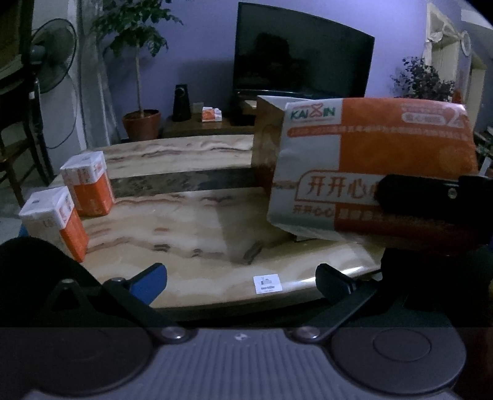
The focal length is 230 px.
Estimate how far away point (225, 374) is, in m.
0.04
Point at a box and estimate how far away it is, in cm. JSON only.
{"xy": [84, 174], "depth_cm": 37.8}
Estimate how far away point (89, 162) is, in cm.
37.8
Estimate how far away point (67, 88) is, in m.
0.87
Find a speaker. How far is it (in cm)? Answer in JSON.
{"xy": [182, 113], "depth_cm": 138.4}
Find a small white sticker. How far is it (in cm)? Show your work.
Pixel: (266, 284)
Opposite edges: (254, 285), (280, 282)
Size in pixels = √((280 - 254)² + (285 - 282)²) = 26 px
True size ≈ 4.2 cm
Depth = focal length · true size / size in pixels = 230 · 4.2 / 26 = 37.2 cm
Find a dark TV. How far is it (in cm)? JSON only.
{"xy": [288, 53], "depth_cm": 119.5}
